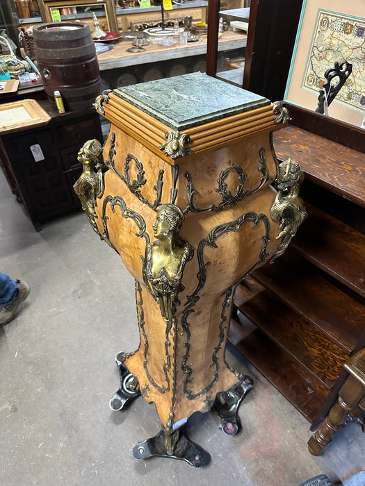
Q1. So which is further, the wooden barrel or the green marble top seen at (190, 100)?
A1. the wooden barrel

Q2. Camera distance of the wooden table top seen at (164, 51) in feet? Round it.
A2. 10 ft

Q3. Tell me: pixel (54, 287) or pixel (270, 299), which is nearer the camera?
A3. pixel (270, 299)

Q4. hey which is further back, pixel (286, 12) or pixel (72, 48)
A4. pixel (72, 48)

